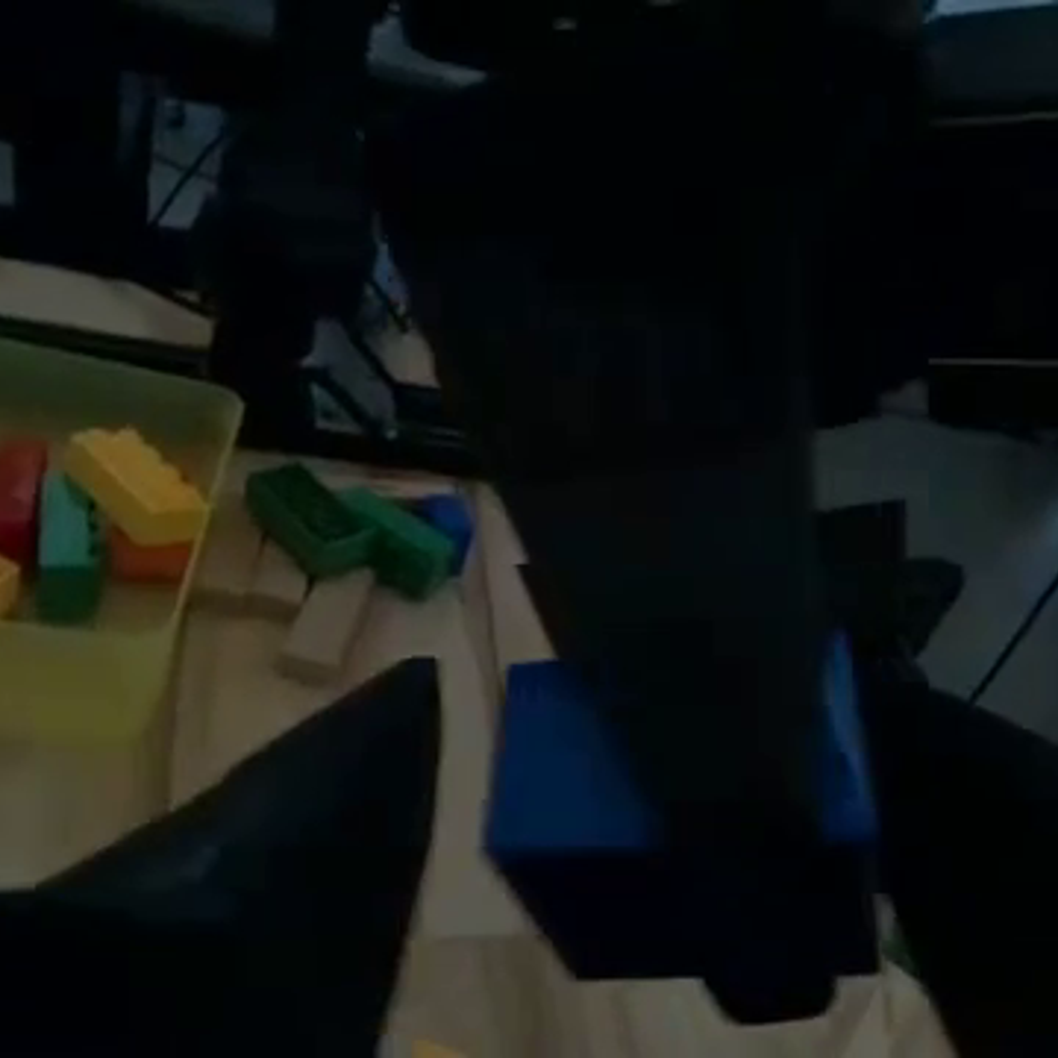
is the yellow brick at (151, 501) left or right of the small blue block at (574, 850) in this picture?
left

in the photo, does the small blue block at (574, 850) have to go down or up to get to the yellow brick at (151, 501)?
up

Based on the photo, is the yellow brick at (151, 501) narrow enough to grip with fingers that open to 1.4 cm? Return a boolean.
false

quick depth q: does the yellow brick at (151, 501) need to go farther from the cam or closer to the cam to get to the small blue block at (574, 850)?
closer

